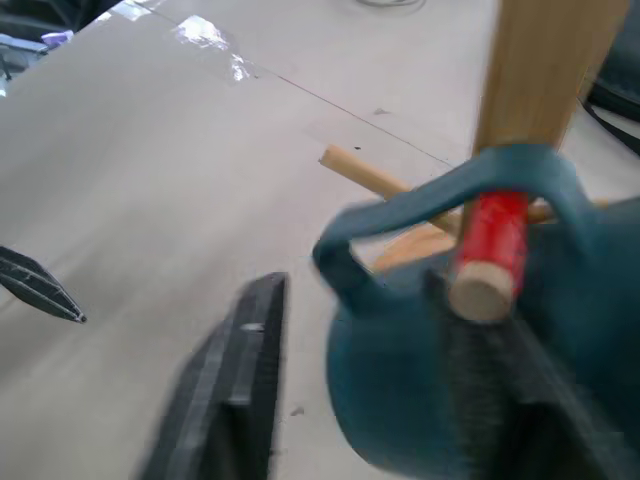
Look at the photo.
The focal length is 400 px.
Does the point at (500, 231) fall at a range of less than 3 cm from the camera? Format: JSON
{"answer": false}
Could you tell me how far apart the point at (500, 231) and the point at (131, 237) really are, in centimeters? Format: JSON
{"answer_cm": 32.8}
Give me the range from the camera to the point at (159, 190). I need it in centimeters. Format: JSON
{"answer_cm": 35.3}
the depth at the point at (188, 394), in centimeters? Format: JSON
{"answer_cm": 6.3}
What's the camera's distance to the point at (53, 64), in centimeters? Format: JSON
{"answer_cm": 49.4}
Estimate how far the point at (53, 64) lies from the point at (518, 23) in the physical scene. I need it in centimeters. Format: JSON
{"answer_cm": 59.0}
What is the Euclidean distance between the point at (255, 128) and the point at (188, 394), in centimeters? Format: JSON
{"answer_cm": 33.2}
